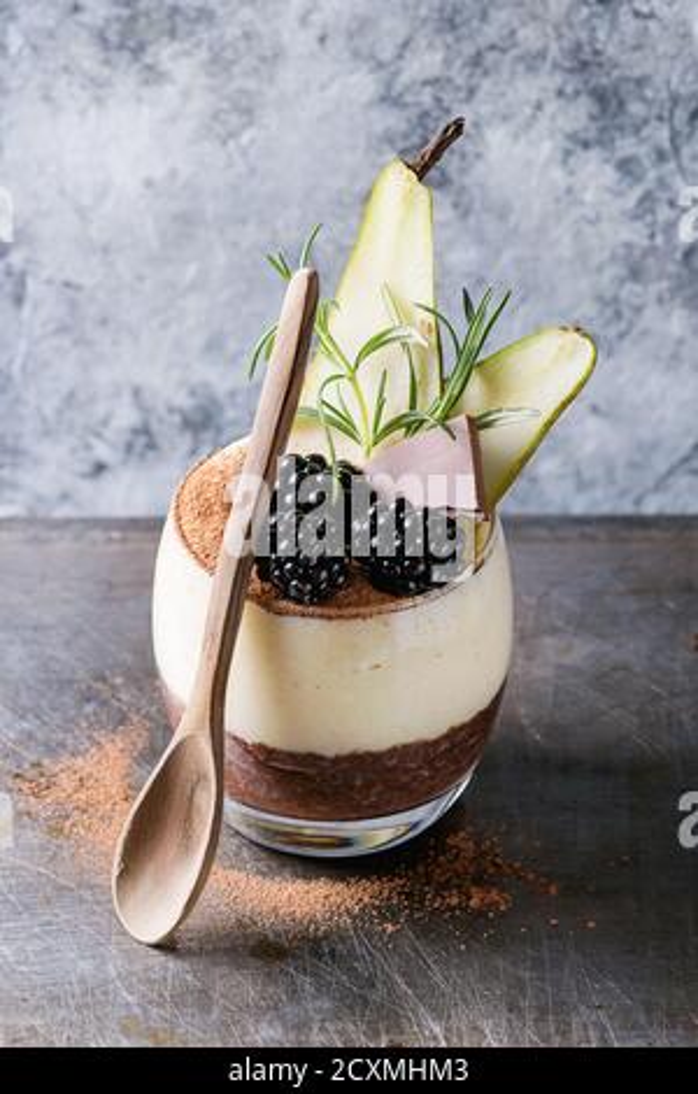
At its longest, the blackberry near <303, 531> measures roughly 0.03 m.
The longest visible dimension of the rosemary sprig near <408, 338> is 0.07 m.
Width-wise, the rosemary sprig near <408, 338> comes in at 0.04 m.
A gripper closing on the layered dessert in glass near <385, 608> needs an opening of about 0.08 m.
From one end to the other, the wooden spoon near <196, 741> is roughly 0.16 m.
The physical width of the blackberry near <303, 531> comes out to 0.02 m.
